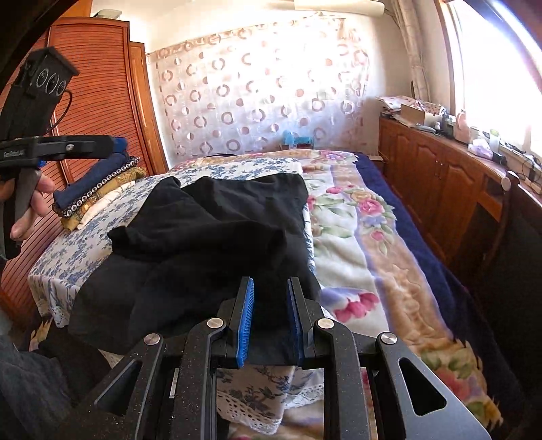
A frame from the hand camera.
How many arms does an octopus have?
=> Eight
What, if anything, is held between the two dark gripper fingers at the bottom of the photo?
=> Nothing
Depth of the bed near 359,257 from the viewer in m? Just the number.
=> 0.577
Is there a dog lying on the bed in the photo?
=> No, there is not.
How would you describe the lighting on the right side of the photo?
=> Bright daylight enters through the window on the right and overexposes that area.
